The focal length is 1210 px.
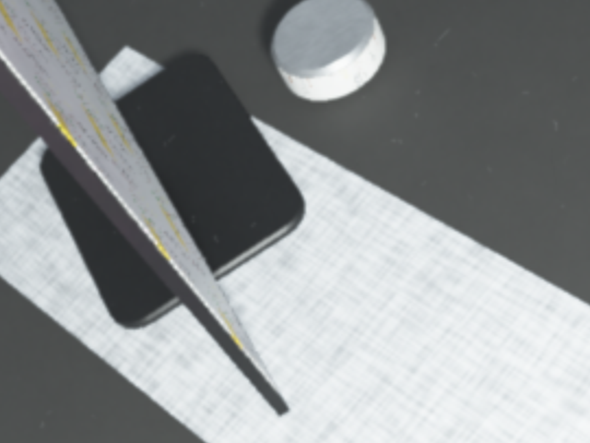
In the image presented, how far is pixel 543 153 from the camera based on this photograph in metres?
0.853

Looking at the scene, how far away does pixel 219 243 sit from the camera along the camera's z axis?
89.7cm

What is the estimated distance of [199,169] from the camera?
946mm

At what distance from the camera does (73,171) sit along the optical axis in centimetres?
52.2

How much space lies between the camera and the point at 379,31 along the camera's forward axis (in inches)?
37.21
